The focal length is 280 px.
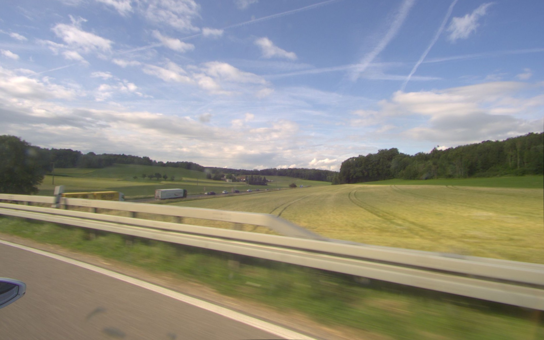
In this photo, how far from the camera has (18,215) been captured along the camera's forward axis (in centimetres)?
752

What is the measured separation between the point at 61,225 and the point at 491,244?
22.5 metres

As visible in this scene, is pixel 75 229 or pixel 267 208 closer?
pixel 75 229

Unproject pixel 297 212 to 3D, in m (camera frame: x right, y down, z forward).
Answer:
(3.82, 5.64, 43.15)

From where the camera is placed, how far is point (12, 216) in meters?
8.69

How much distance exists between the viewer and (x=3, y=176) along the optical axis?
39.5 meters

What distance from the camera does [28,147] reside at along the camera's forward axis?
41.7 metres

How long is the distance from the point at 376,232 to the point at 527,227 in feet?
41.8

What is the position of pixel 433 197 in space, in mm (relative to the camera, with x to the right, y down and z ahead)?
(35570, 4808, 61218)

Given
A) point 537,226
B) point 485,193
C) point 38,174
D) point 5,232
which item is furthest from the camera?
point 485,193

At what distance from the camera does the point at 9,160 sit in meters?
40.9

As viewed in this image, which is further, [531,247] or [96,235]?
[531,247]

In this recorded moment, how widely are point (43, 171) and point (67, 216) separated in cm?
4984

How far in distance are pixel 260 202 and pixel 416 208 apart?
41899mm

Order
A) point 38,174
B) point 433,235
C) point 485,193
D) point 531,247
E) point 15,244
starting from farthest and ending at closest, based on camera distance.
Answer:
point 485,193 > point 38,174 > point 433,235 > point 531,247 > point 15,244

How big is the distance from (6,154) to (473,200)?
79571 millimetres

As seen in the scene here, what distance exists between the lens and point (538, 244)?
1824 centimetres

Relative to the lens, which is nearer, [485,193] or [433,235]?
[433,235]

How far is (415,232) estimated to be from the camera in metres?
24.0

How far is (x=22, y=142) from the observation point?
41833 mm

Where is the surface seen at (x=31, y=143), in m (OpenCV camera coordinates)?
(-37.18, -4.77, 43.01)

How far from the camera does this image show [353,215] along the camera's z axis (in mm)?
37394

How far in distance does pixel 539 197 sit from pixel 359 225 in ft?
146
